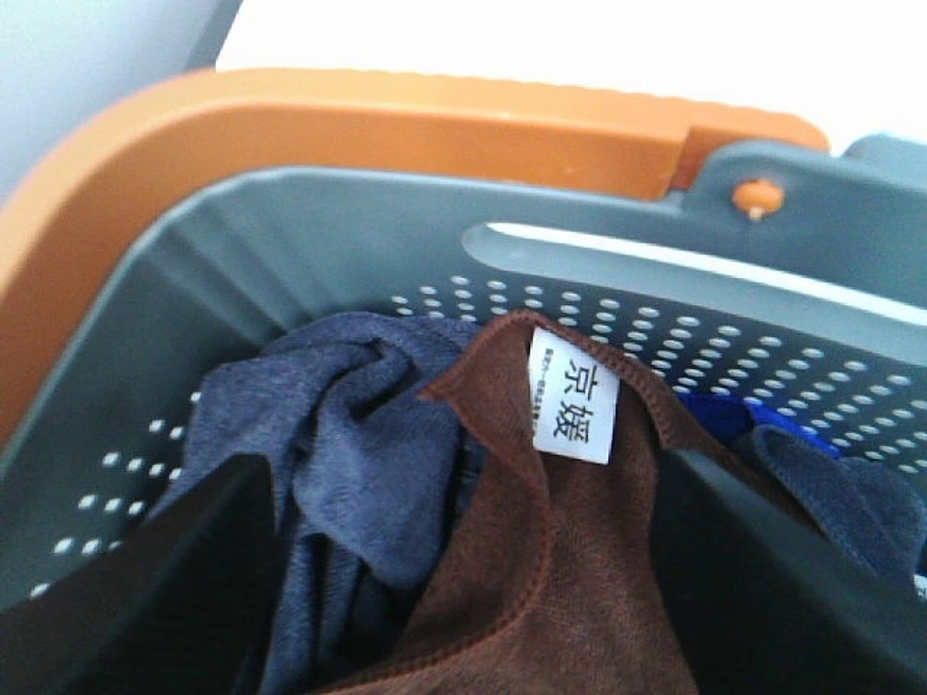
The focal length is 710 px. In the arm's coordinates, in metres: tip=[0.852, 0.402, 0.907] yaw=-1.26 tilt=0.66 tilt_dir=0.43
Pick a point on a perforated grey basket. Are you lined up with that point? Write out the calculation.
Perforated grey basket: pixel (333, 246)
Where the gripper would land, going straight down: (480, 514)
Offset right in the image ≈ -0.036 m
Offset up in the image ≈ 0.066 m
Image right, in the arm's axes = (cos(yaw), sin(yaw)) = (cos(-1.26), sin(-1.26)) = (0.306, -0.952)
Image up, in the arm's axes = (-sin(yaw), cos(yaw)) = (0.952, 0.306)
Move = offset right * image right + offset up * image up = -0.036 * (0.306, -0.952) + 0.066 * (0.952, 0.306) = (0.052, 0.054) m
Goal = tip + move = (0.852, 0.402) + (0.052, 0.054) = (0.904, 0.456) m
Distance to move = sqrt(0.052^2 + 0.054^2) = 0.075 m
Lined up (within 0.02 m)? 0.075 >= 0.02, so no
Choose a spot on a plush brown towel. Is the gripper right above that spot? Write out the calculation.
Plush brown towel: pixel (580, 558)
Where the gripper would land, going straight down: (480, 514)
Offset right in the image ≈ 0.027 m
Offset up in the image ≈ -0.011 m
Image right, in the arm's axes = (cos(yaw), sin(yaw)) = (cos(-1.26), sin(-1.26)) = (0.306, -0.952)
Image up, in the arm's axes = (-sin(yaw), cos(yaw)) = (0.952, 0.306)
Move = offset right * image right + offset up * image up = 0.027 * (0.306, -0.952) + (-0.011) * (0.952, 0.306) = (-0.002, -0.029) m
Goal = tip + move = (0.852, 0.402) + (-0.002, -0.029) = (0.850, 0.373) m
Distance to move = sqrt((-0.002)^2 + (-0.029)^2) = 0.029 m
Lined up (within 0.02 m)? 0.029 >= 0.02, so no
